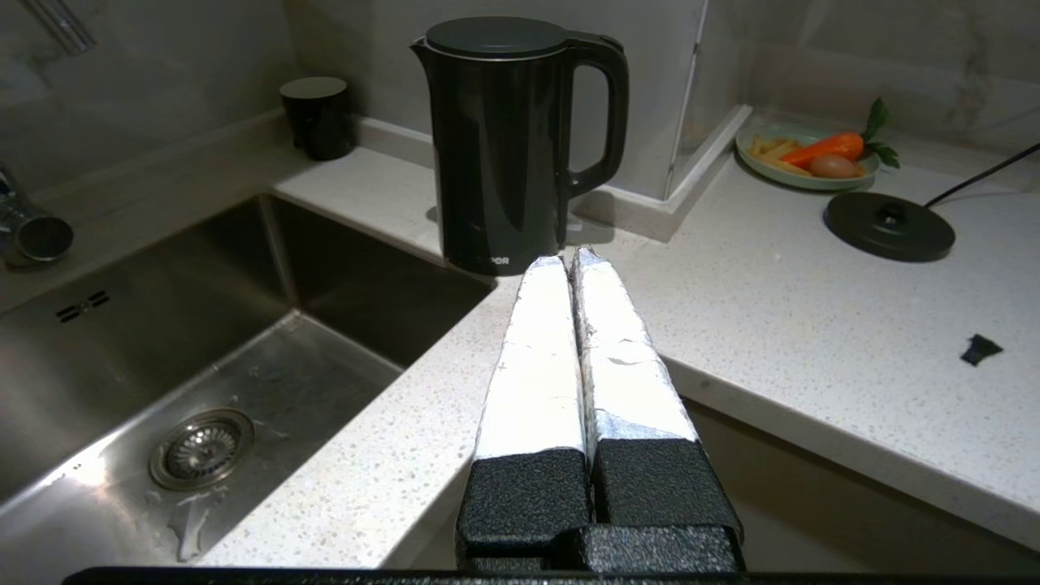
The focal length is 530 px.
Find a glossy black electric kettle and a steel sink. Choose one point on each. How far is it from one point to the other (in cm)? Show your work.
Glossy black electric kettle: at (508, 142), depth ≈ 46.2 cm
Steel sink: at (194, 357), depth ≈ 69.6 cm
Gap across the image ≈ 47.4 cm
Depth gap = 69.6 − 46.2 = 23.4 cm
Straight-line distance = √(gap across the image² + depth gap²) = √(47.4² + 23.4²) = 52.9 cm
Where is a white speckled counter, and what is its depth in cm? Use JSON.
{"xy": [779, 326], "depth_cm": 51.0}
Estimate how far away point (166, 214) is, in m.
0.62
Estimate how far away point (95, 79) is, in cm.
56.3
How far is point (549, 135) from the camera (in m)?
0.48
